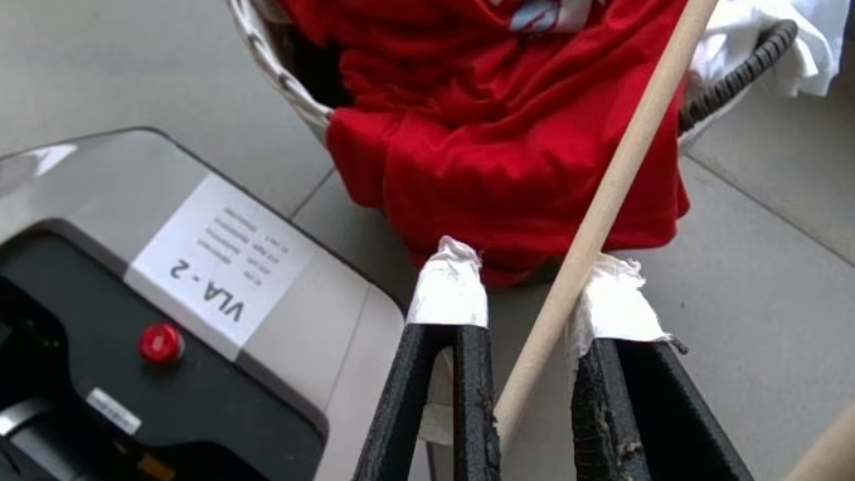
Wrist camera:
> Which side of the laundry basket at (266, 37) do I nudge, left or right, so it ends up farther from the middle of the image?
right
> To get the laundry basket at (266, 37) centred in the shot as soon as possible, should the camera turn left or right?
left
